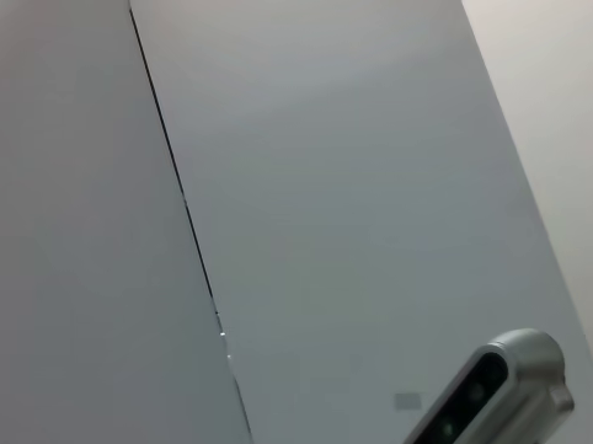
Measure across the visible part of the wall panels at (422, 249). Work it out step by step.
True span ≈ 40.6 cm
Opposite edges: (219, 307), (538, 216)
Apparent span = √((538 − 219)² + (307 − 216)²) = 332 px
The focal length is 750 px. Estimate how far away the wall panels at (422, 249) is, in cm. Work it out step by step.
Distance from the camera = focal length × true span / apparent span = 750 × 40.6 / 332 = 91.7 cm
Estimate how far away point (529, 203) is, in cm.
86.9
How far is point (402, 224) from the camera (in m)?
0.913
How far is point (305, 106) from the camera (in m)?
0.975
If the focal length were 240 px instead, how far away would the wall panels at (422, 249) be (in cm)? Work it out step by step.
Distance from the camera = focal length × true span / apparent span = 240 × 40.6 / 332 = 29.3 cm
